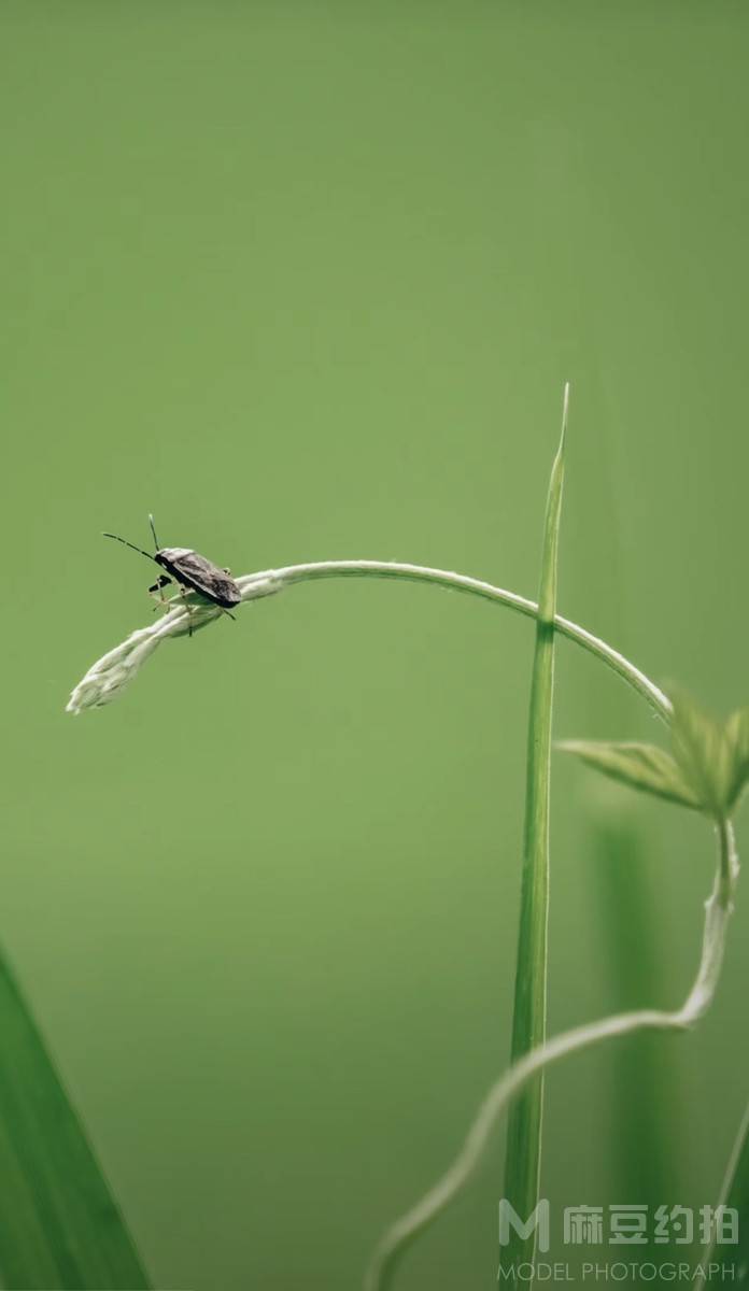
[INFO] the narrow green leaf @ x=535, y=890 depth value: 132 mm.
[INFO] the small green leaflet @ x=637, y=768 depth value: 120 mm.
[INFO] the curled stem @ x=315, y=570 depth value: 133 mm.
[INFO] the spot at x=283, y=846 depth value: 195 mm.
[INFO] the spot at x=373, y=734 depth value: 200 mm.
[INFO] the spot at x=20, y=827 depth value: 191 mm.
